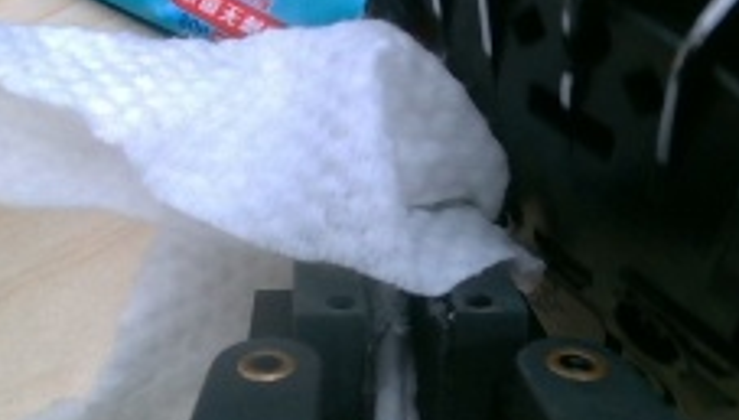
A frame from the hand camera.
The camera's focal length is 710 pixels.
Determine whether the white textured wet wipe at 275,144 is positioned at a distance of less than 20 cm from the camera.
Yes.

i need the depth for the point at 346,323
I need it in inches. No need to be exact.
Roughly 3 in.

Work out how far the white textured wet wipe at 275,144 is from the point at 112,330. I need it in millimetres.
Roughly 125 mm.

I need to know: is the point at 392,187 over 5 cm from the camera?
Yes.

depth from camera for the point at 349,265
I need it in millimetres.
Roughly 91 mm.

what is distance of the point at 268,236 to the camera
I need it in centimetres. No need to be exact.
Roughly 9 cm.

